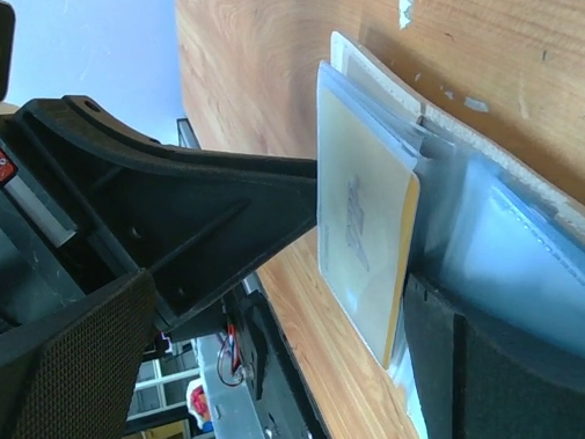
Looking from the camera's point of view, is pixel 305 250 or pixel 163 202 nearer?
pixel 163 202

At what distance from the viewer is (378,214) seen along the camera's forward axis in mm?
140

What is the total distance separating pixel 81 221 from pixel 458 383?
140 millimetres

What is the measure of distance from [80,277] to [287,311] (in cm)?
16.0

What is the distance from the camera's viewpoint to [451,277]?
0.12 metres

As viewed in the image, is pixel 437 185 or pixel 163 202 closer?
pixel 437 185

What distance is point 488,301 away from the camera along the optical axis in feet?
0.37

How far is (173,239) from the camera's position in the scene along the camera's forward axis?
0.20 m

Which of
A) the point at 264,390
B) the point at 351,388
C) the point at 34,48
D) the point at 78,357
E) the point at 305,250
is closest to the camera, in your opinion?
the point at 78,357

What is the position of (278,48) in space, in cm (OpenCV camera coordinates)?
(-0.7, -8.8, 25.5)

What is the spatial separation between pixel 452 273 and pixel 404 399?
0.08 m

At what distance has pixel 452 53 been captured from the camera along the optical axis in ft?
0.42

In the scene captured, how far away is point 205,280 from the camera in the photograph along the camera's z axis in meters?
0.20

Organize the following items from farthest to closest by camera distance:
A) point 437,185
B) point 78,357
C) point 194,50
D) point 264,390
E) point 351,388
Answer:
1. point 194,50
2. point 264,390
3. point 351,388
4. point 437,185
5. point 78,357

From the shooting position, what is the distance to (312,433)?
0.32 metres

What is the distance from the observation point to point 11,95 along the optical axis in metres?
0.59

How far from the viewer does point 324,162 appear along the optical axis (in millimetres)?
166

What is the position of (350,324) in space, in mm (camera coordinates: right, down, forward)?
(26, 47, 224)

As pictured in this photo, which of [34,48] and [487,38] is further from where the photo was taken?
[34,48]

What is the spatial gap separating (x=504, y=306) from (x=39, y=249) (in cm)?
15.5

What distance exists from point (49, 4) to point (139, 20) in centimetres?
9.8

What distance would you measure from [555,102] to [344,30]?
101 millimetres

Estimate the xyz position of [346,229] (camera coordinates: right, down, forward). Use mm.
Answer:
(18, 3, 163)
